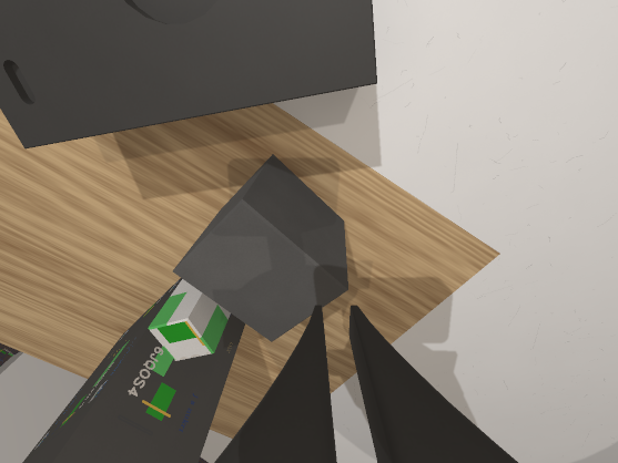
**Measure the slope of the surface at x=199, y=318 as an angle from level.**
90°.

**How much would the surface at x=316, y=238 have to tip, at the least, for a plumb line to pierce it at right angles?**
90°.

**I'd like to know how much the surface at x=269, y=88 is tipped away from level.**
0°.

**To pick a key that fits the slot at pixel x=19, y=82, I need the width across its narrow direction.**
0.6 centimetres.

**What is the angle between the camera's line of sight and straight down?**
31°.

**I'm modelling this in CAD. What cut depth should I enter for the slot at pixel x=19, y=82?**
0.3 centimetres.

